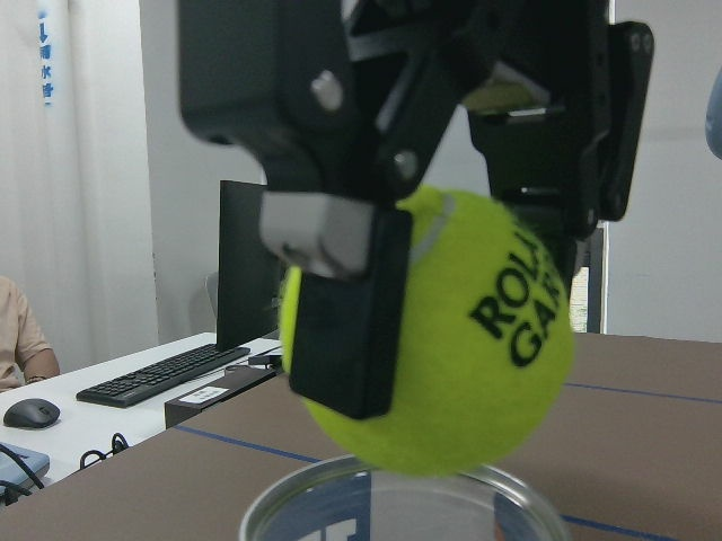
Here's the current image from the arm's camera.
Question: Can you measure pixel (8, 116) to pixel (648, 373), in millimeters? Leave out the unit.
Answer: 2455

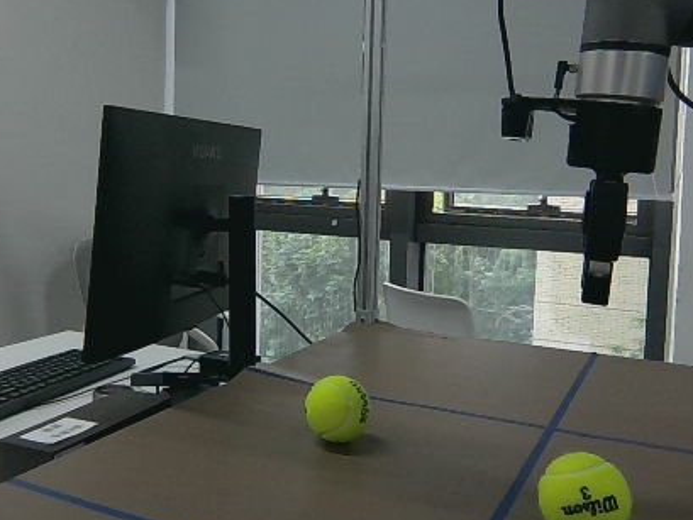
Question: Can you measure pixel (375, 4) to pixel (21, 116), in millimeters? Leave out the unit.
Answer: 1312

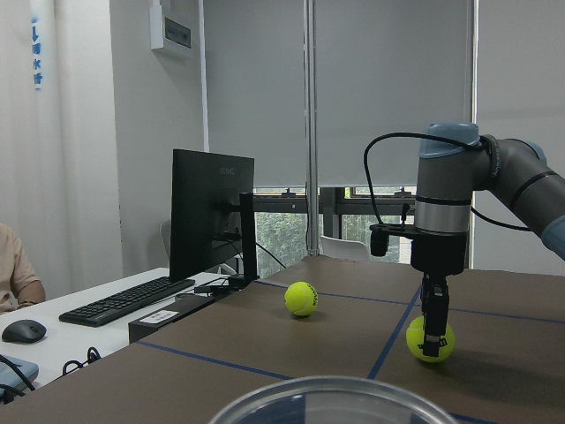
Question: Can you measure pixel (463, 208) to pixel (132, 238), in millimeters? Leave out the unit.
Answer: 2045

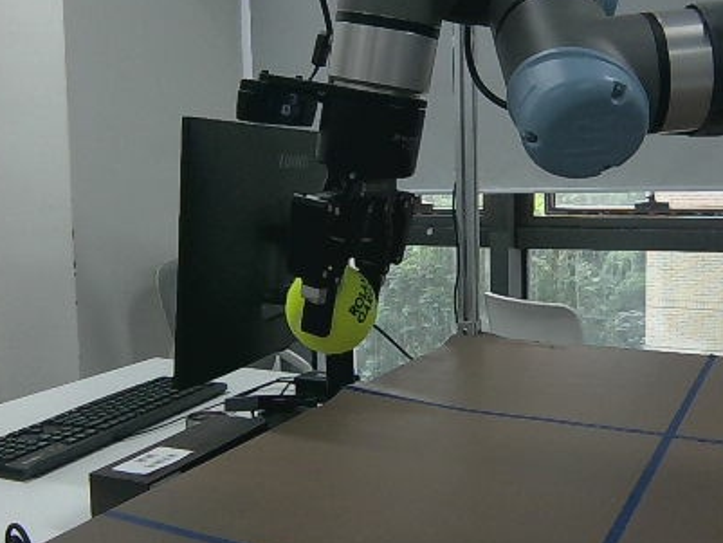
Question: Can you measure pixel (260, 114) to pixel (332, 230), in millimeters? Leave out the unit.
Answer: 113

